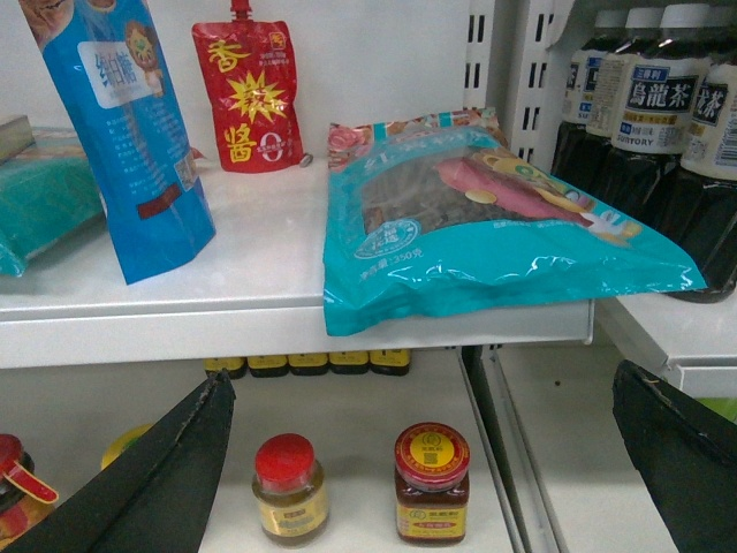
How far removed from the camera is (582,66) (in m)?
0.49

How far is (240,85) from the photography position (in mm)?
487

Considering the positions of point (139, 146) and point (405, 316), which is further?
point (139, 146)

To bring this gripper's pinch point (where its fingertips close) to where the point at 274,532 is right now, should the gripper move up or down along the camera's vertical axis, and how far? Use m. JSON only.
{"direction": "down", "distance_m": 0.212}

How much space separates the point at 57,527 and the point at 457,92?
1.913 ft

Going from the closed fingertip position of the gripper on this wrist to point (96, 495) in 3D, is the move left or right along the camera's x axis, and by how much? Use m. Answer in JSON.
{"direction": "left", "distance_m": 0.049}

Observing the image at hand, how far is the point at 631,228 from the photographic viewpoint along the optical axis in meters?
0.29

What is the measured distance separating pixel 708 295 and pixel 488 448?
316mm

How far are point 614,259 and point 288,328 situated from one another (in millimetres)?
190

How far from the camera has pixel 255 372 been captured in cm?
68.6

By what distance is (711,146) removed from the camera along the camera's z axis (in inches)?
12.92

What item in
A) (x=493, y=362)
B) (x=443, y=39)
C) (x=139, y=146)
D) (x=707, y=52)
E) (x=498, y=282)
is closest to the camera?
(x=498, y=282)

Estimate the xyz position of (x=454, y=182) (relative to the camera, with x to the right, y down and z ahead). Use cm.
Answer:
(5.5, -7.6, 33.1)

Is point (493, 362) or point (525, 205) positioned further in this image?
point (493, 362)

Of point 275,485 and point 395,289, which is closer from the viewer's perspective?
point 395,289

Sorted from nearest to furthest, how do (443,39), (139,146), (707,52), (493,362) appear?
(139,146)
(707,52)
(443,39)
(493,362)

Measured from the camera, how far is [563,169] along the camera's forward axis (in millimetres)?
539

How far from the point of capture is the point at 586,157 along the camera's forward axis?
48.9 cm

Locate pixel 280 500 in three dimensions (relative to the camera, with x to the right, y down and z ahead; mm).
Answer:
(-88, 194, 422)

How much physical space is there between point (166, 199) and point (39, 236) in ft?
0.31

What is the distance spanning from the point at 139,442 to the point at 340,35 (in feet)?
1.76

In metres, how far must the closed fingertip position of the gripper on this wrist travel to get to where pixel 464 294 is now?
0.16

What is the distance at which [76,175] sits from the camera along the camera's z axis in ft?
1.15

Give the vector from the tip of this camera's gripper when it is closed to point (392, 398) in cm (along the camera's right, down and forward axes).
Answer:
(1.2, 13.0, 54.6)

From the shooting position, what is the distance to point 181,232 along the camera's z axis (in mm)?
317

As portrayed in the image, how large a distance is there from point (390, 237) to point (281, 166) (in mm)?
293

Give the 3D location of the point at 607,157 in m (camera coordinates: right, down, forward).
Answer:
(0.219, -0.126, 0.439)
